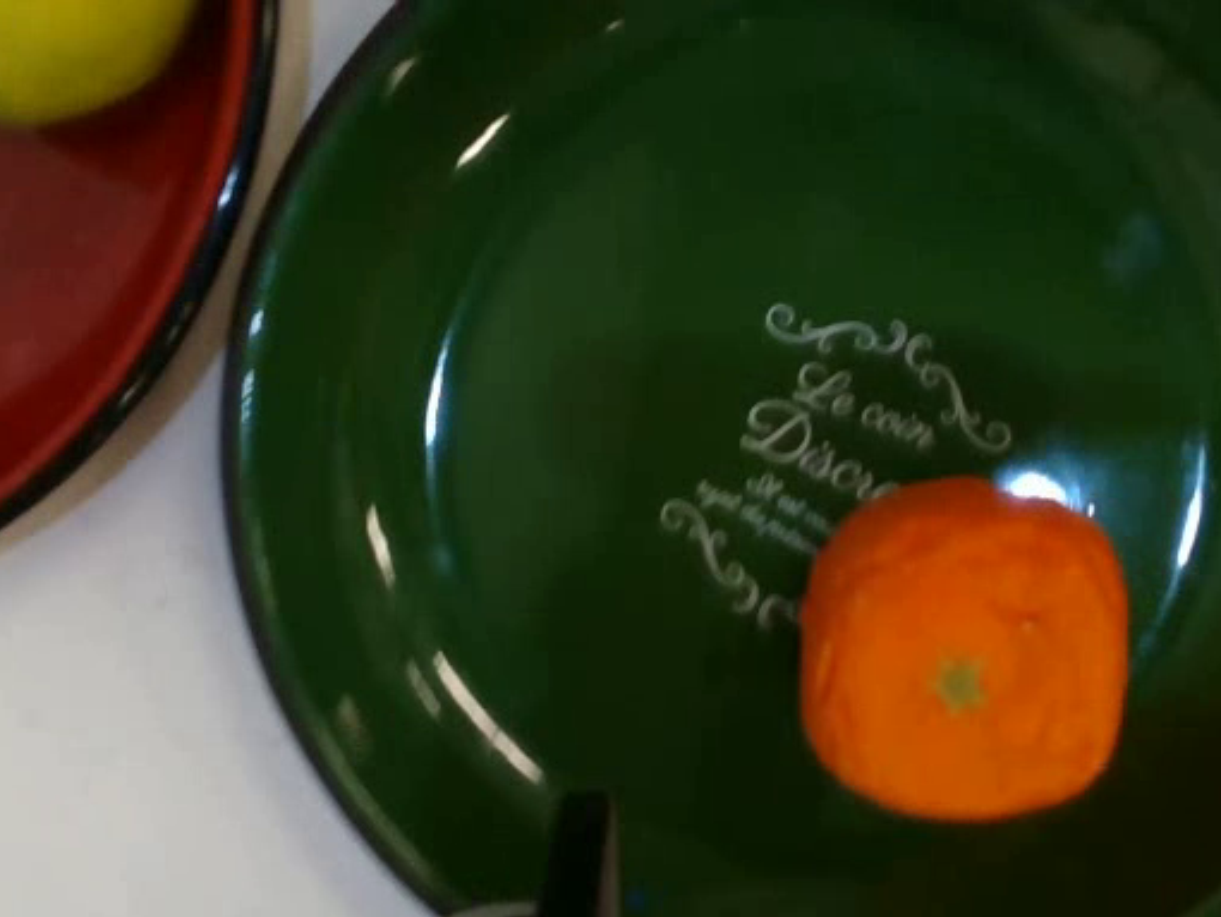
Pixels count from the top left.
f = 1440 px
distance from camera to the red plate at [39, 312] (inches): 12
the orange fruit at [961, 647] aperture needed (inches): 2
closer: the orange fruit at [961, 647] or the dark green plate at [520, 434]: orange fruit
